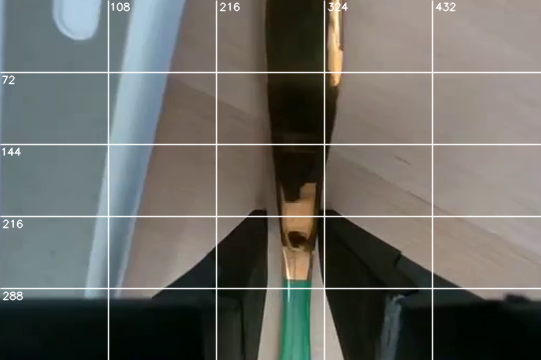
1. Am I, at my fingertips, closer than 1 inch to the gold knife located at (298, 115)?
no
